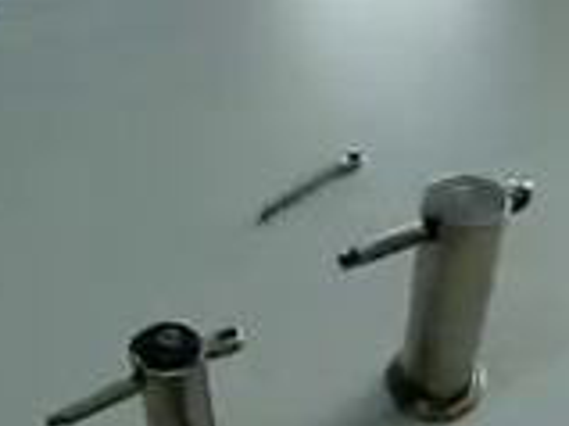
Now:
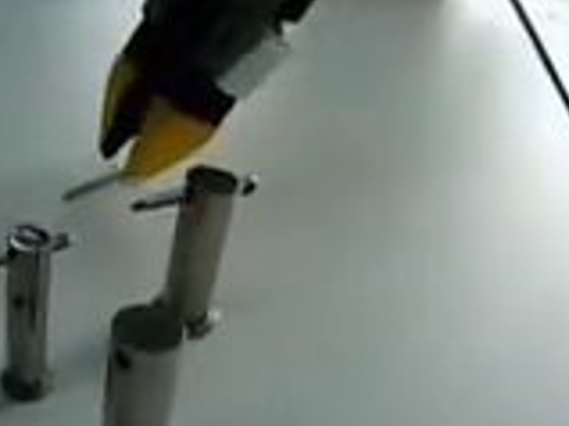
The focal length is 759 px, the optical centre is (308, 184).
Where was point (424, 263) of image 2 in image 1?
out of view
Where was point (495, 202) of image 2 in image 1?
out of view
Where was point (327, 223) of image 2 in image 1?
out of view
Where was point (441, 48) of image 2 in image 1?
out of view
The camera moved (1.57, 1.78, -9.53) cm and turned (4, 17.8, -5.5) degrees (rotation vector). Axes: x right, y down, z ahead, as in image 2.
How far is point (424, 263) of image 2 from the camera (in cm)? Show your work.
In image 1: out of view, so can't triangulate
Depth ≈ 37.8 cm
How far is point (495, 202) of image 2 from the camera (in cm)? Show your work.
In image 1: out of view, so can't triangulate
Depth ≈ 45.9 cm
